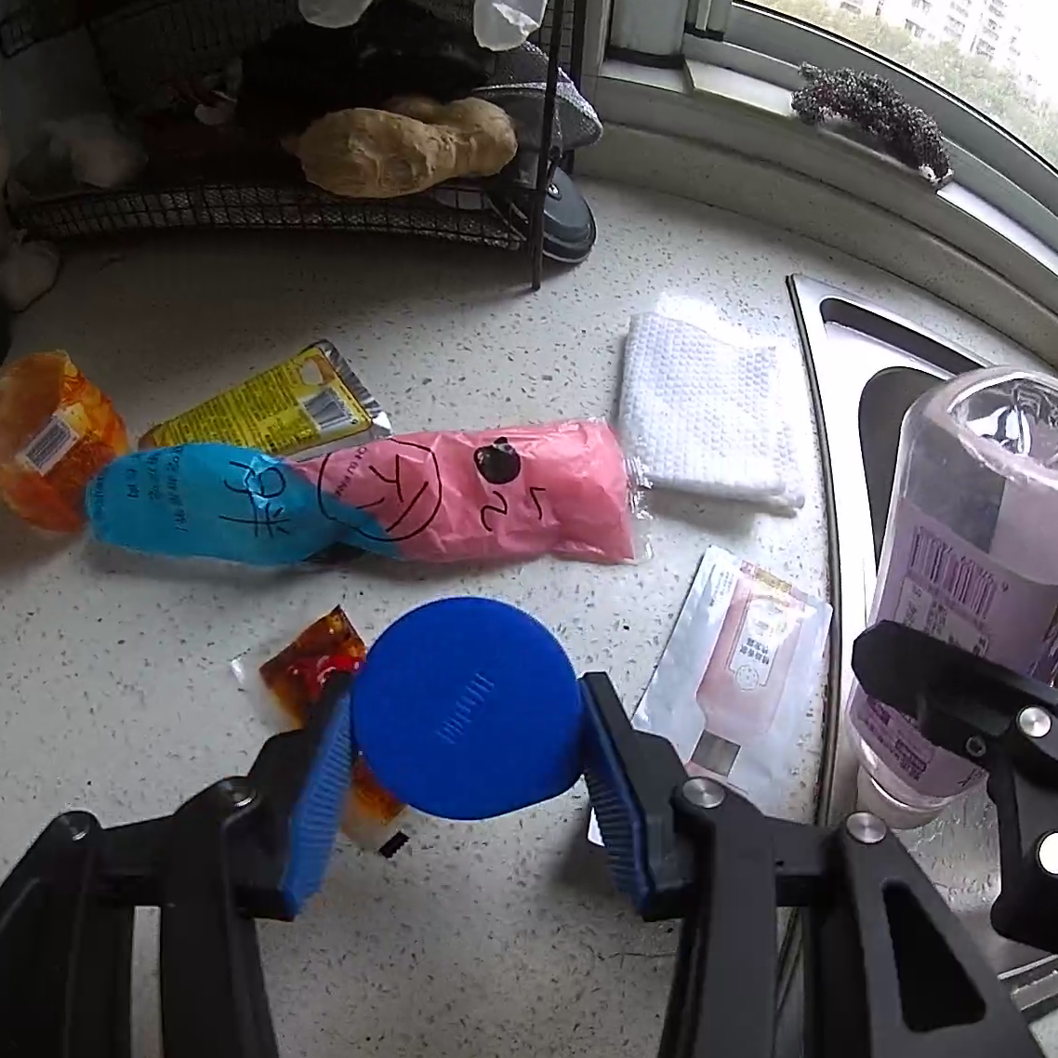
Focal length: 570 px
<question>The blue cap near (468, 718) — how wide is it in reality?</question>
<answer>around 4.3 centimeters</answer>
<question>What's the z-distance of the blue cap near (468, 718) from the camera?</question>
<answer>around 10.1 centimeters</answer>
